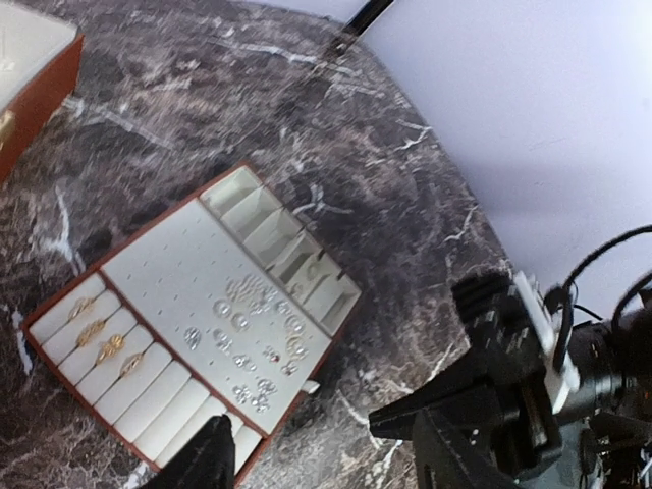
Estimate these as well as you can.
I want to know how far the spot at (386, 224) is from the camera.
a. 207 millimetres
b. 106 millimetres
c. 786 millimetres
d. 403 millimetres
d.
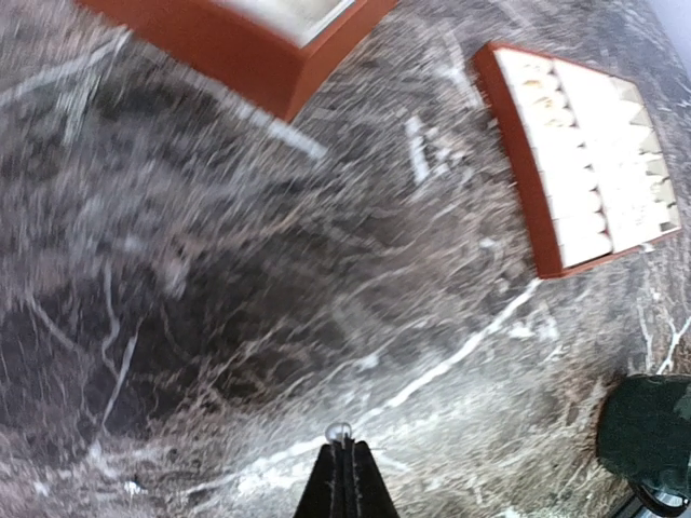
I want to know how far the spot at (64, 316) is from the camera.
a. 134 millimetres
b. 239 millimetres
a.
